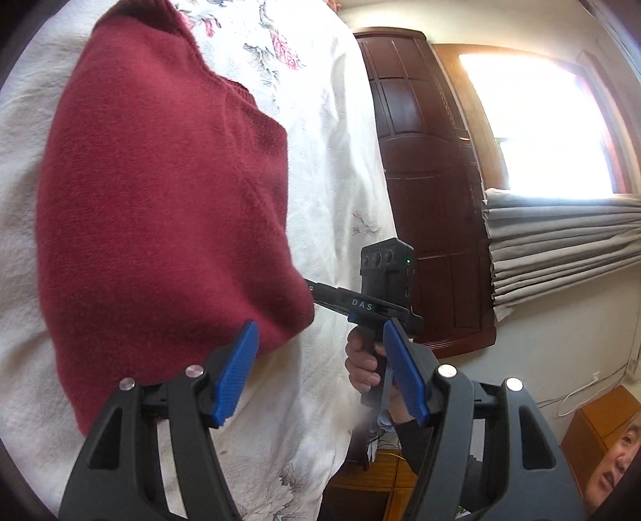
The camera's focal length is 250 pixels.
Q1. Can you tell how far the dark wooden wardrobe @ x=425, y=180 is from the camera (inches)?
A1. Approx. 36.5 inches.

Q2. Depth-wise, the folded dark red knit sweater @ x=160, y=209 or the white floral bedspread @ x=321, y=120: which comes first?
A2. The folded dark red knit sweater.

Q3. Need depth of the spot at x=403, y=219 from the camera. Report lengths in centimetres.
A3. Approx. 94.2 centimetres.

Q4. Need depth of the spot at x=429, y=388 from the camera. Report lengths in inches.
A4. Approx. 2.8 inches.

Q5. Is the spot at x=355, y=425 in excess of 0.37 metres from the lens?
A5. Yes.

